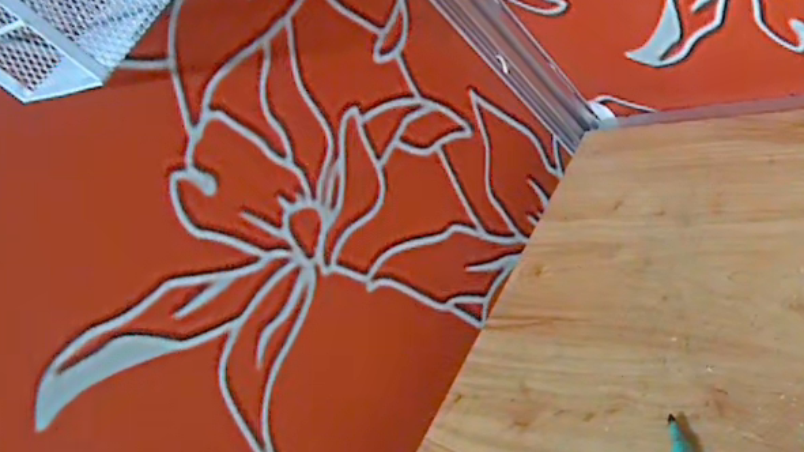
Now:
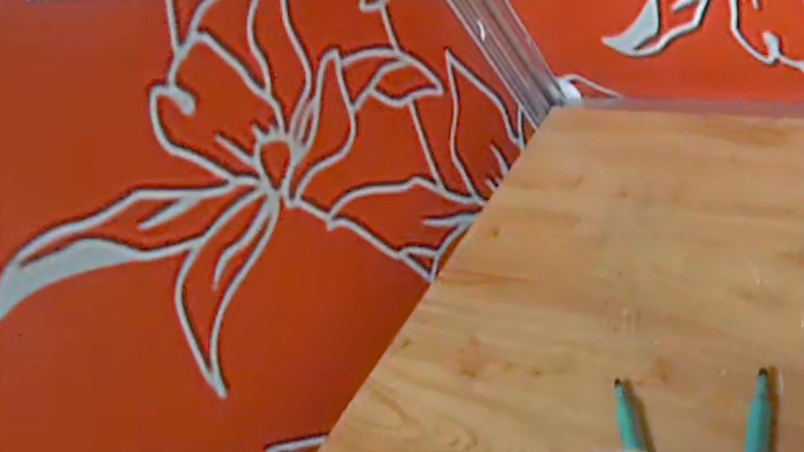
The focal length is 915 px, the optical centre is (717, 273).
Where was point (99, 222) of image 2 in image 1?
[133, 317]
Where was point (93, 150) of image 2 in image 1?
[116, 245]
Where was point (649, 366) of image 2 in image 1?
[703, 397]
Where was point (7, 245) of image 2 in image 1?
[42, 354]
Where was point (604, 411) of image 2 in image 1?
[660, 451]
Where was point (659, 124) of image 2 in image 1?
[693, 134]
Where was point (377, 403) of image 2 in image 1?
out of view
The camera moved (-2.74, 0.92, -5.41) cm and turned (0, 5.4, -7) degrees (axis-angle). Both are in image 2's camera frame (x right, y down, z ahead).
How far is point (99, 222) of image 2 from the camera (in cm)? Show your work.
Same point in image 1: (133, 317)
Lens distortion: small
With the camera's turn undone = (133, 317) rotated by (0, -5.4, 7) degrees = (3, 238)
Shift in x = 3 − 99 = -96 px
Pixels from centre = 3 − 717 = -714 px
Depth = (focal length × move right − pixels from centre × move ahead) ÷ shift = (915 × (-2.74) − (-714) × (-5.41)) ÷ (-96) = (-2507.1 − 3862.74) ÷ (-96) = -6369.84 ÷ (-96) = 66.4 cm
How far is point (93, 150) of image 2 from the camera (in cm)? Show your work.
Same point in image 1: (116, 245)
Lens distortion: small
With the camera's turn undone = (116, 245) rotated by (0, -5.4, 7) degrees = (-7, 159)
Shift in x = -7 − 93 = -100 px
Pixels from centre = -7 − 717 = -724 px
Depth = (focal length × move right − pixels from centre × move ahead) ÷ shift = (915 × (-2.74) − (-724) × (-5.41)) ÷ (-100) = (-2507.1 − 3916.84) ÷ (-100) = -6423.94 ÷ (-100) = 64.2 cm
